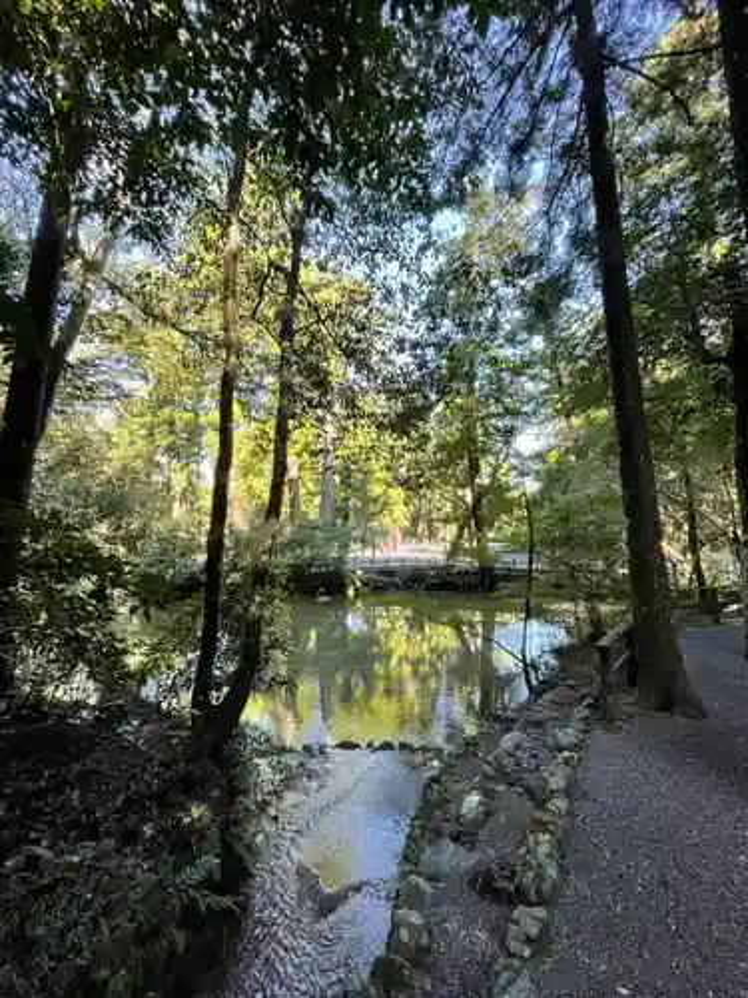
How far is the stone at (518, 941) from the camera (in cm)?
170.7
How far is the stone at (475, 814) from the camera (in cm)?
292.0
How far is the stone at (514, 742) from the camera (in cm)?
388.2
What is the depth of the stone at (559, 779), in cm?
290.8
